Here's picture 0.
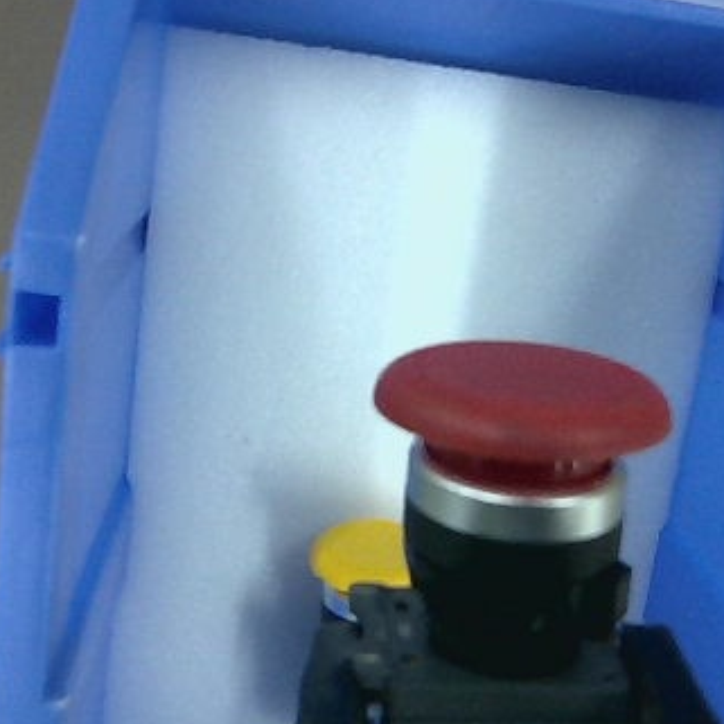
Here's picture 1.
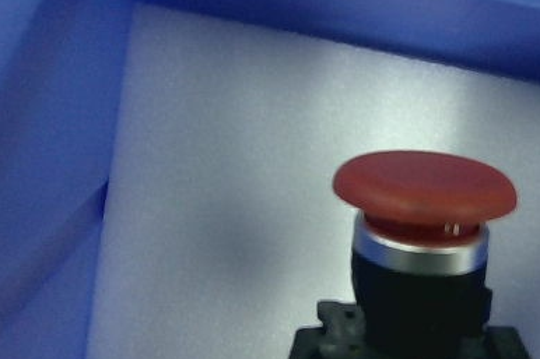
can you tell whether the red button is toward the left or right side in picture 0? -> right
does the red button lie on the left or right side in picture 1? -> right
